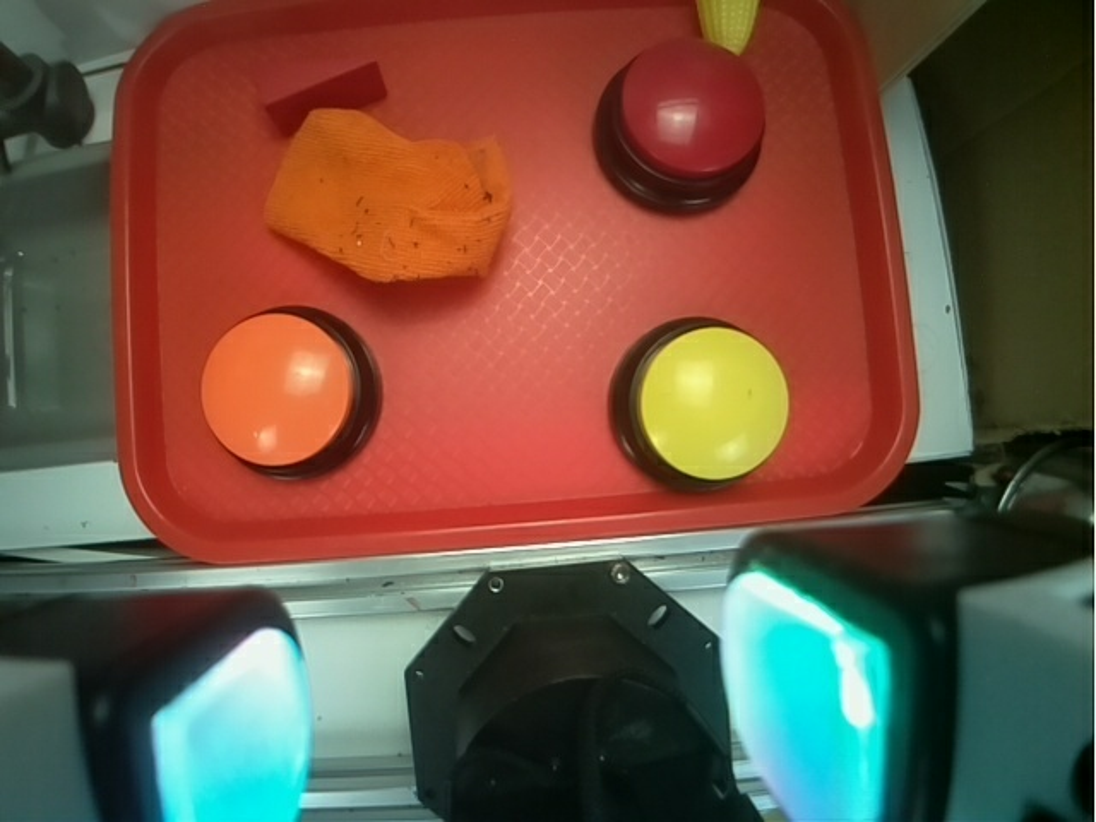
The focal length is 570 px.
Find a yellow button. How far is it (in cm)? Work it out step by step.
Position in the image: (713, 393)
Edge pixels: (714, 327), (714, 480)
Size in pixels = 480 - 327 = 153 px
Real size ~ 7.2 cm
Depth = focal length * real size / size in pixels = 570 * 7.2 / 153 = 26.8 cm
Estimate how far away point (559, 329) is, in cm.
29.8
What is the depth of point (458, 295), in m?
0.298
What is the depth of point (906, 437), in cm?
28.0
